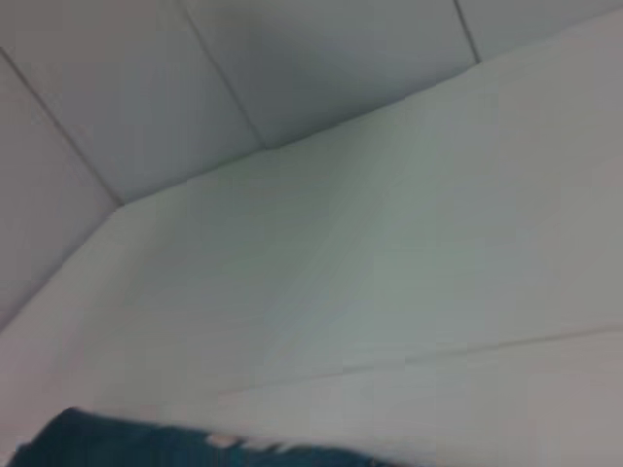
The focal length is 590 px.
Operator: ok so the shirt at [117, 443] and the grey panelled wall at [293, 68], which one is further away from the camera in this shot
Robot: the grey panelled wall
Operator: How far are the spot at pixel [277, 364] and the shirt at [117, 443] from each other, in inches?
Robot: 6.5 in
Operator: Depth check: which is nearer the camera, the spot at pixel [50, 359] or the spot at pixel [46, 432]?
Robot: the spot at pixel [46, 432]
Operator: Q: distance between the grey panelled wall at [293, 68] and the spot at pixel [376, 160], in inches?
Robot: 9.8 in
